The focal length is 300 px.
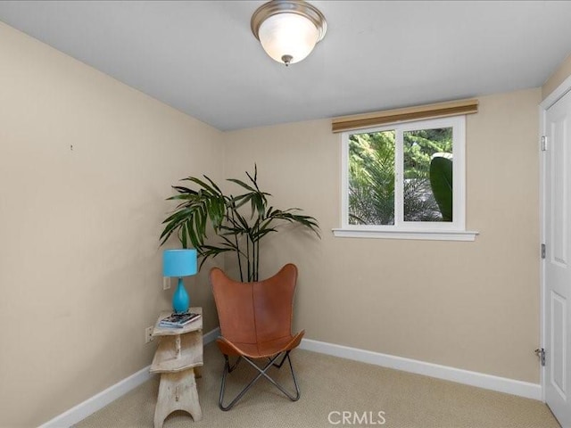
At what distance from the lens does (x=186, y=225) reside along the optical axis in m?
2.23

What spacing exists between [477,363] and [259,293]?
1827 millimetres

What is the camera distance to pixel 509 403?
2100 mm

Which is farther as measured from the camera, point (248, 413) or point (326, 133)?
point (326, 133)

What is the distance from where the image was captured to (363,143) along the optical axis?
2807 millimetres

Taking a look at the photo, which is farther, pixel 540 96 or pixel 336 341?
pixel 336 341

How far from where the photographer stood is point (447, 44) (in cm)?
164

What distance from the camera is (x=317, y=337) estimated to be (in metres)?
2.93

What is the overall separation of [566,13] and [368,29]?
897 mm

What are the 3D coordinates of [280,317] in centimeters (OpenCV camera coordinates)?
(-4, 89, 254)

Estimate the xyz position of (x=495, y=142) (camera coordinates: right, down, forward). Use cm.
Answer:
(161, -55, 227)

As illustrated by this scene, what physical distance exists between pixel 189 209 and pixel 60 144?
0.88 metres

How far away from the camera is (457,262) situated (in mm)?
2396

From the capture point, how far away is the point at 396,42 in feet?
5.37

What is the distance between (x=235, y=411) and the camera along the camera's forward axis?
202 centimetres

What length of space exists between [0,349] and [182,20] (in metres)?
1.94

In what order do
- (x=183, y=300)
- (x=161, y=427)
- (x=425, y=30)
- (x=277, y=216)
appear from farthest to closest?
(x=277, y=216) > (x=183, y=300) > (x=161, y=427) > (x=425, y=30)

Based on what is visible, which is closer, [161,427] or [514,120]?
[161,427]

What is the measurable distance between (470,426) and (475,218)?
4.69ft

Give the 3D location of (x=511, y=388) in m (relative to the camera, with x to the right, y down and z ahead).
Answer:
(1.69, 1.30, 2.21)

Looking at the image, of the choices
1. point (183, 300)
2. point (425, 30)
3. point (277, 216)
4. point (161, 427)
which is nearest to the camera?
point (425, 30)

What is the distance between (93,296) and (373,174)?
244 cm

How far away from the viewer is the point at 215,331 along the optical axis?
3.17 metres
